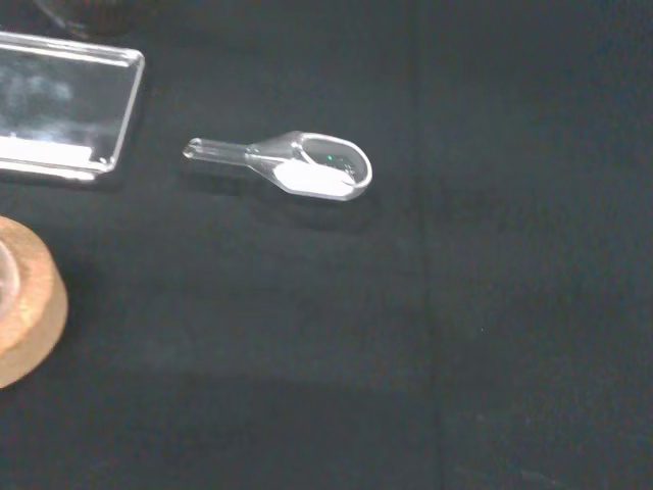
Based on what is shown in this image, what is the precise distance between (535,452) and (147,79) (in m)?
0.31

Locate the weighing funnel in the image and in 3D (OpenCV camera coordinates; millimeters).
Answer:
[297,168], at (-19, -45, 364)

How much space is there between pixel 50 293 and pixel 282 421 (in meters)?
0.12

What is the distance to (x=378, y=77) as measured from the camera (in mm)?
427

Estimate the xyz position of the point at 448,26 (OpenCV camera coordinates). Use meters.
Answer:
(0.088, -0.164, 0.467)

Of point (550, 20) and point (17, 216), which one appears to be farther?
point (550, 20)

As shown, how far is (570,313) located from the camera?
0.35 m

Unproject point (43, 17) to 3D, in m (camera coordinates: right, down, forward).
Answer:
(-0.186, -0.149, 0.409)

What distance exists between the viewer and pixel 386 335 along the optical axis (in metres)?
0.32

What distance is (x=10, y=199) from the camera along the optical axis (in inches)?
13.19

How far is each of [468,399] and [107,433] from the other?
0.561ft

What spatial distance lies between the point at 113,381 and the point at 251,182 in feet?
0.44

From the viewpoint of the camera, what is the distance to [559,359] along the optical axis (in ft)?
1.09

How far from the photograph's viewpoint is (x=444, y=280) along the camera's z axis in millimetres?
344

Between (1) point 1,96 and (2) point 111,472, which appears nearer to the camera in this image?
(2) point 111,472

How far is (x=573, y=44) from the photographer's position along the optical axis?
47.8 centimetres

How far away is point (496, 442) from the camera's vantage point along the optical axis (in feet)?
0.99
